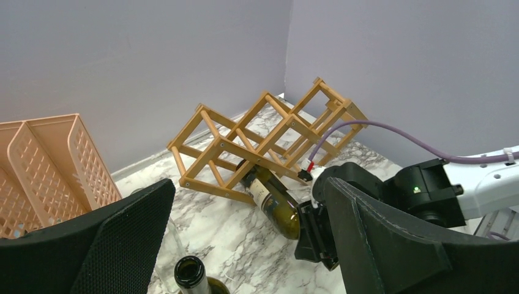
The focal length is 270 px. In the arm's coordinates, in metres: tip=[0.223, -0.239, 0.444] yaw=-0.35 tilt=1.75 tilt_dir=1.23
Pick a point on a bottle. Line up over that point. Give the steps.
Bottle: pixel (265, 188)
Going straight down, the gripper lands: below the image
Gap right in the image ≈ 0.029 m
Gap up in the image ≈ 0.269 m
Image right, in the arm's axes = (cos(yaw), sin(yaw)) = (cos(-0.35), sin(-0.35)) = (0.939, -0.343)
Image up, in the arm's axes = (-sin(yaw), cos(yaw)) = (0.343, 0.939)
Move = gap right × image right + gap up × image up = 0.029 × (0.939, -0.343) + 0.269 × (0.343, 0.939) = (0.119, 0.243) m
New position = tip + move = (0.223, -0.239) + (0.119, 0.243) = (0.342, 0.004) m
Distance to move = √(0.119² + 0.243²) = 0.271 m
Lined up before moving (within 0.02 m)? 0.271 ≥ 0.02, so no
